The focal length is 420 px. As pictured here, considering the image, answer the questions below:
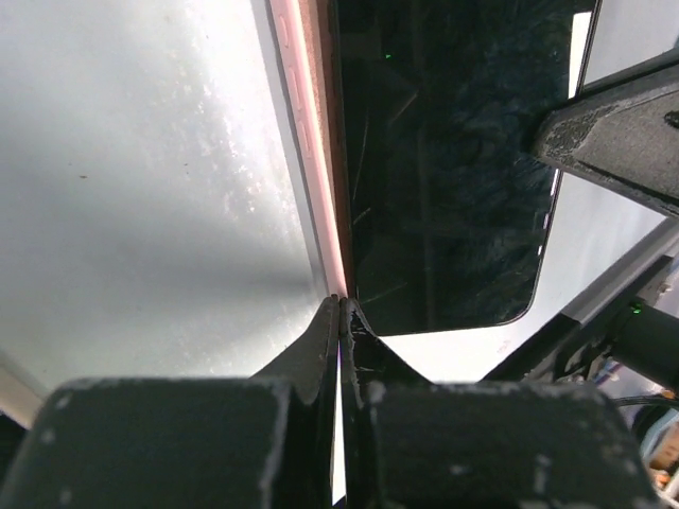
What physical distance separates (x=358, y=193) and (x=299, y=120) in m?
0.029

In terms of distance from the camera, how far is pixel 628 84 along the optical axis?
11.6cm

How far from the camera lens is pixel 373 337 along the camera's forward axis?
0.104 metres

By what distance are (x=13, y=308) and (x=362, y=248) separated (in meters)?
0.098

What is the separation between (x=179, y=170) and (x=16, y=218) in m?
0.037

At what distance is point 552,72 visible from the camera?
12.1 cm

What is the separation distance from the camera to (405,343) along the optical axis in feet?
0.684

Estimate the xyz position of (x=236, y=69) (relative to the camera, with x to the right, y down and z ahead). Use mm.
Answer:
(-28, -49, 106)

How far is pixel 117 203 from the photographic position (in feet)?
0.335

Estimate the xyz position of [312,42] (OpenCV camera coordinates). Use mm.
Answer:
(-8, -58, 111)

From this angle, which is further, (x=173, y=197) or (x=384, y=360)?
(x=173, y=197)

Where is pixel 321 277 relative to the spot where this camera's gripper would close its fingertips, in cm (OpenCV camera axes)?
(-0.6, -1.0, 0.5)

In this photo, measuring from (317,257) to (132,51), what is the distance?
0.272 ft

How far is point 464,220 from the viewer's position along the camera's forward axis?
0.143m

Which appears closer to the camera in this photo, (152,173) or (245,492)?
(245,492)

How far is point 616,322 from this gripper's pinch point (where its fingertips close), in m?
0.356

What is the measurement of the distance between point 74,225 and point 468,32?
11.2cm

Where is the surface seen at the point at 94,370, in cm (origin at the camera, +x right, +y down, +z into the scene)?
(-7.0, 3.2, 11.6)

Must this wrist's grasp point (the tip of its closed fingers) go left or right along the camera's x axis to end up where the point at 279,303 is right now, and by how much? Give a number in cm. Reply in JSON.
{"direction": "left", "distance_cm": 2.1}

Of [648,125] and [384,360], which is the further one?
[648,125]

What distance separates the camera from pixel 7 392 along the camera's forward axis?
0.341 ft

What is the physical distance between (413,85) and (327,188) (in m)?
0.040

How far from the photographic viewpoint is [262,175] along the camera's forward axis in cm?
12.3

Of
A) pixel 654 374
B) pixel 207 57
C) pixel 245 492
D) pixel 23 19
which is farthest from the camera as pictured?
pixel 654 374

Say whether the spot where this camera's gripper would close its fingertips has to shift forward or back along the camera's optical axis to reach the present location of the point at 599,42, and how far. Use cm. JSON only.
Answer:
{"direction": "forward", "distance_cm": 5.8}

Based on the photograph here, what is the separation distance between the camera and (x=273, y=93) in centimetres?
11.4

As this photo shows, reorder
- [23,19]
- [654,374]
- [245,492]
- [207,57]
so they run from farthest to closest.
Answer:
1. [654,374]
2. [207,57]
3. [23,19]
4. [245,492]
